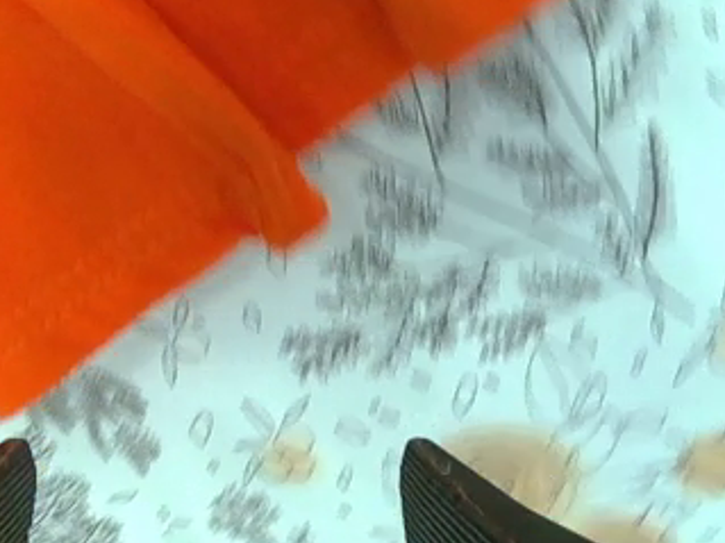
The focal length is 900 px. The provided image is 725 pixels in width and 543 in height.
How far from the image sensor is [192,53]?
166 mm

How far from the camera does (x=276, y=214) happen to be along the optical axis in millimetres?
159

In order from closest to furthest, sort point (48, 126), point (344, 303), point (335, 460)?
point (48, 126) < point (344, 303) < point (335, 460)

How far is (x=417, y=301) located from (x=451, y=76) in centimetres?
4.9

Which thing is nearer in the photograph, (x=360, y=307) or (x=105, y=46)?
(x=105, y=46)

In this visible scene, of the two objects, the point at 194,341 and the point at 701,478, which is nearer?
the point at 194,341

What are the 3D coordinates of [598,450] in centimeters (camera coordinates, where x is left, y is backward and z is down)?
(-5.6, -22.3, 4.4)

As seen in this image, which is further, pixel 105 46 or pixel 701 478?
pixel 701 478

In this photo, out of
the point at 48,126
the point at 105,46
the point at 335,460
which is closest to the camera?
the point at 105,46

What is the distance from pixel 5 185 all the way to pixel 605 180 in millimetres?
120

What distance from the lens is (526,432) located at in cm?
21.9

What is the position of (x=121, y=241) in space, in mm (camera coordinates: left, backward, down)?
(49, -177, -6)

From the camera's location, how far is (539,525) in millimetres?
107

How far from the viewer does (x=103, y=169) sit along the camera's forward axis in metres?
0.173

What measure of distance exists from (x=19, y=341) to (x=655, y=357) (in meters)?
0.140

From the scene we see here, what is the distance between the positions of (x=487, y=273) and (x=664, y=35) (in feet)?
0.184

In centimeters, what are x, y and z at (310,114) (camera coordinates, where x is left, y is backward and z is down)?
(1.0, -17.3, -3.0)

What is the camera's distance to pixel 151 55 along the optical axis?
0.149m

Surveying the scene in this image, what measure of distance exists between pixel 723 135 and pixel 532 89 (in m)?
0.039

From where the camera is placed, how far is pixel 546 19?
173 millimetres

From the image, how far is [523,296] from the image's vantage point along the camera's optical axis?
20.1 centimetres

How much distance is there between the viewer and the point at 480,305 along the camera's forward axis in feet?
0.662

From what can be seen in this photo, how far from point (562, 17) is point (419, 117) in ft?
0.100
